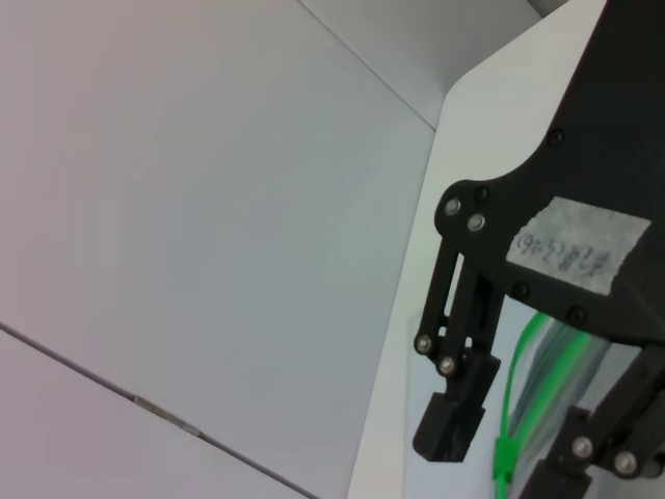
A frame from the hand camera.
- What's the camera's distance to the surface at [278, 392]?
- 17.1 inches.
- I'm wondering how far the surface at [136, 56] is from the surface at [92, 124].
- 2.7 inches.
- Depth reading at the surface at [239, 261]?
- 17.6 inches.
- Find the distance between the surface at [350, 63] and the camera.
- 23.8 inches.
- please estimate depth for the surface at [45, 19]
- 16.0 inches.
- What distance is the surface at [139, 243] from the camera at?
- 15.8 inches.
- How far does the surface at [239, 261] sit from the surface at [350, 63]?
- 10.1 inches.
